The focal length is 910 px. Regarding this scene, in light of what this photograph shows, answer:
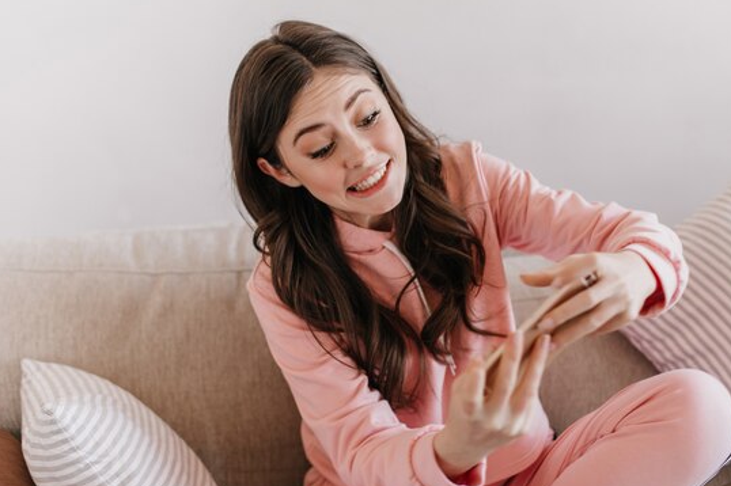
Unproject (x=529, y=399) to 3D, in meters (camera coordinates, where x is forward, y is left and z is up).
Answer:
(0.92, -0.17, -0.16)

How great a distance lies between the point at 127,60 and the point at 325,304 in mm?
747

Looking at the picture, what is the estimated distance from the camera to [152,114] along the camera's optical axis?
180 cm

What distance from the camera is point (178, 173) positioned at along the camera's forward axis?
1863 millimetres

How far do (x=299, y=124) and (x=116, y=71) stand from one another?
2.45 ft

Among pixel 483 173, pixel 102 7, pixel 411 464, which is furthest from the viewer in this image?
pixel 102 7

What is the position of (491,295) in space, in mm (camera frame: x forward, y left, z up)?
(1373, -190, -79)

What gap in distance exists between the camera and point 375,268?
1344 mm

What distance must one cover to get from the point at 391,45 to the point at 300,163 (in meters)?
0.64

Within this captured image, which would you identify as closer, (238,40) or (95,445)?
(95,445)

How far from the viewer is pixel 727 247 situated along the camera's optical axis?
147 centimetres

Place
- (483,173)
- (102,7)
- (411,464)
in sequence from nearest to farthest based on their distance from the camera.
(411,464) < (483,173) < (102,7)

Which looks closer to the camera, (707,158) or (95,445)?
(95,445)

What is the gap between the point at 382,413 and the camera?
4.13 ft

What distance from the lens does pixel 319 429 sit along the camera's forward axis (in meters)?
1.29

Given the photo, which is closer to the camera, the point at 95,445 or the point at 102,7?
the point at 95,445

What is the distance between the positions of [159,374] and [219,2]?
0.71m

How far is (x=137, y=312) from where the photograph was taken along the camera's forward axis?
1.52m

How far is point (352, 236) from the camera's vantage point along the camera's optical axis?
133cm

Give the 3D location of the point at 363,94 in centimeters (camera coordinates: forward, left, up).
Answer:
(118, 0, 19)

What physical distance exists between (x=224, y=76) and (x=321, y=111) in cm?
67

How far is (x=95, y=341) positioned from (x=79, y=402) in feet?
0.81

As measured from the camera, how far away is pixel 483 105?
5.94 feet
